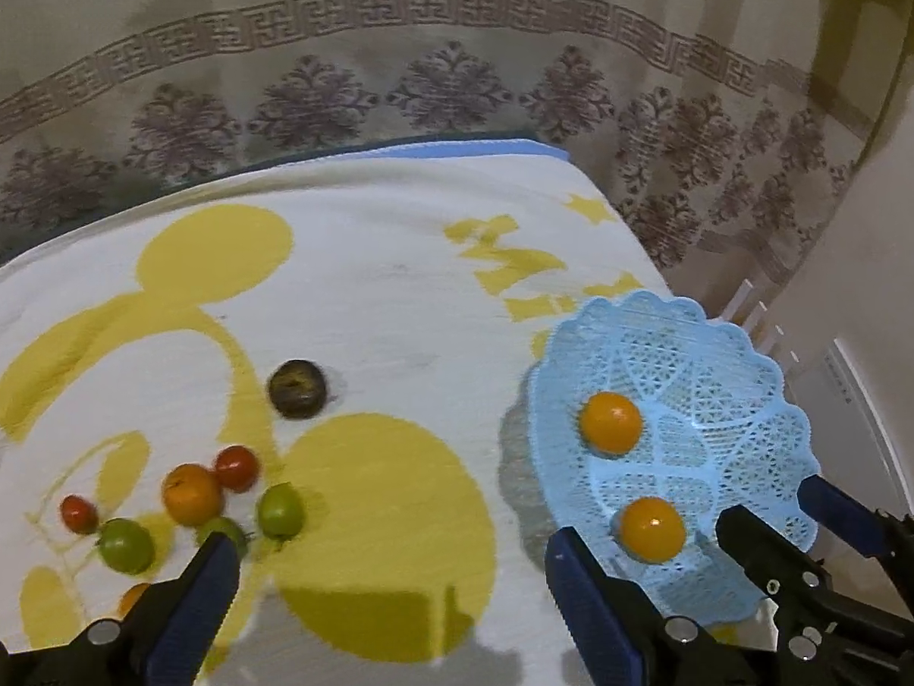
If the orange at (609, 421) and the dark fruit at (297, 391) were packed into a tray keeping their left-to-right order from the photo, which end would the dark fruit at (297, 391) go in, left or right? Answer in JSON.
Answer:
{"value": "left"}
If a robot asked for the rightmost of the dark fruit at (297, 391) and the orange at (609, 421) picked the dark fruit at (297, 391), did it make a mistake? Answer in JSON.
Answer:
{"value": "yes"}
